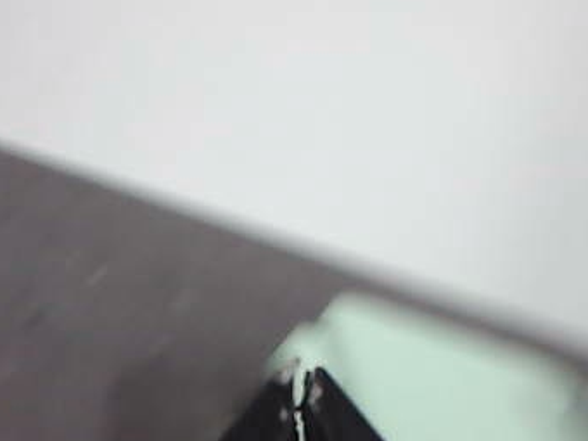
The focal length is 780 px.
* **pixel x=198, y=402 camera depth:** 18.0 inches
* **nearest to cam (pixel x=300, y=47|pixel x=332, y=317):** pixel x=332, y=317
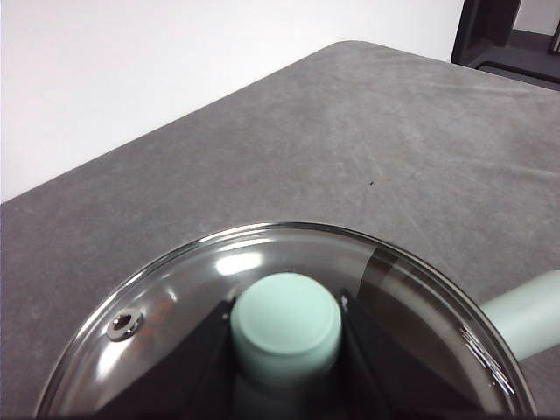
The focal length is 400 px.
* **pixel x=243, y=254 camera depth:** 7.3 inches
* **nearest to cam (pixel x=497, y=407|pixel x=259, y=122):** pixel x=497, y=407
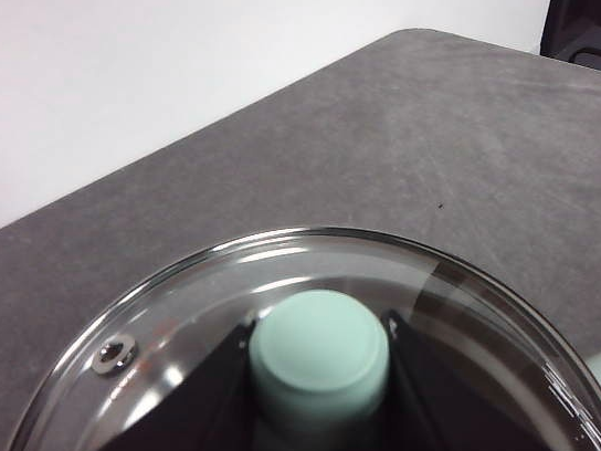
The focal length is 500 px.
* **pixel x=158, y=398 camera depth:** 6.1 inches
* **nearest to cam (pixel x=0, y=202|pixel x=487, y=291):** pixel x=487, y=291
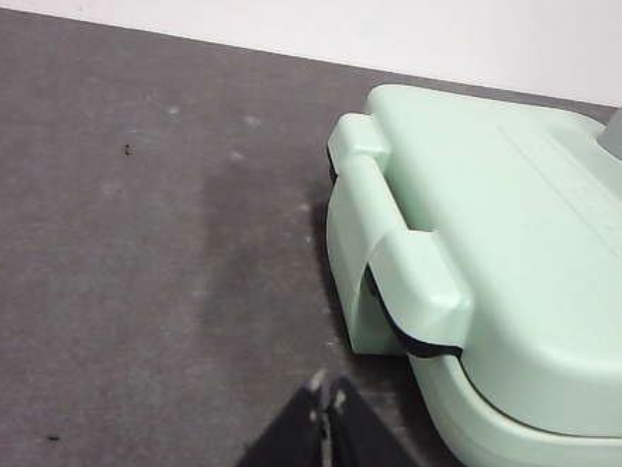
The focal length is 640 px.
* **pixel x=97, y=211 camera depth:** 14.8 inches
* **nearest to cam (pixel x=559, y=100|pixel x=23, y=85):** pixel x=23, y=85
